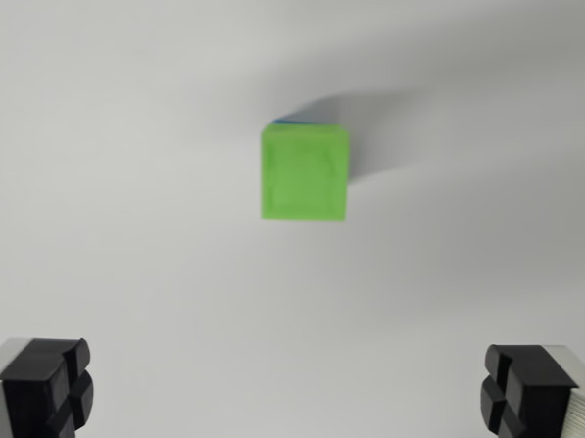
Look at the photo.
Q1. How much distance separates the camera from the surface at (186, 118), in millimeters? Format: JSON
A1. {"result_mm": 399}

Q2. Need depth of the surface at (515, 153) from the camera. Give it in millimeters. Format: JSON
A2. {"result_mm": 402}

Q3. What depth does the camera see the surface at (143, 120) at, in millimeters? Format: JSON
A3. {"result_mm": 401}

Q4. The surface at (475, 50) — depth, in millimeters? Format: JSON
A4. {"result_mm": 381}

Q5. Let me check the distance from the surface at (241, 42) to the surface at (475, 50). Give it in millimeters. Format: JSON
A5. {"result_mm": 179}

